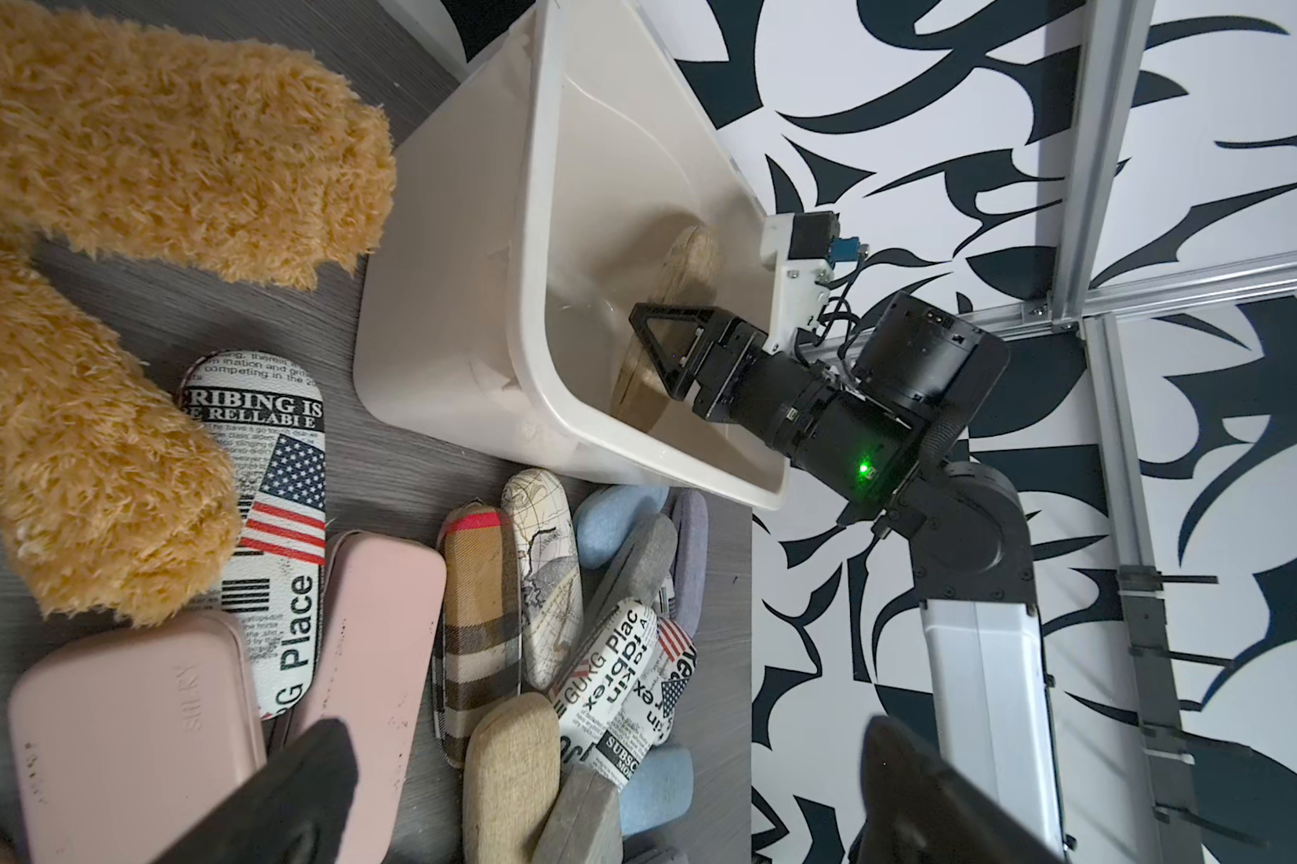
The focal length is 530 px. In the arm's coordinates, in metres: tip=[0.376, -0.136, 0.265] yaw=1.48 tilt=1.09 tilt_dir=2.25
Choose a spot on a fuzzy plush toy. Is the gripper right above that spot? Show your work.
Fuzzy plush toy: pixel (12, 119)
Going straight down, the gripper lands at: (197, 651)
Offset right in the image ≈ -0.076 m
Offset up in the image ≈ 0.145 m
Image right, in the arm's axes = (cos(yaw), sin(yaw)) = (cos(1.48), sin(1.48)) = (0.091, 0.996)
Image up, in the arm's axes = (-sin(yaw), cos(yaw)) = (-0.996, 0.091)
Move = offset right * image right + offset up * image up = -0.076 * (0.091, 0.996) + 0.145 * (-0.996, 0.091) = (-0.151, -0.063) m
Goal = tip + move = (0.376, -0.136) + (-0.151, -0.063) = (0.225, -0.199) m
Length of the move = sqrt((-0.151)^2 + (-0.063)^2) = 0.164 m
Lined up (within 0.02 m)? 0.164 >= 0.02, so no
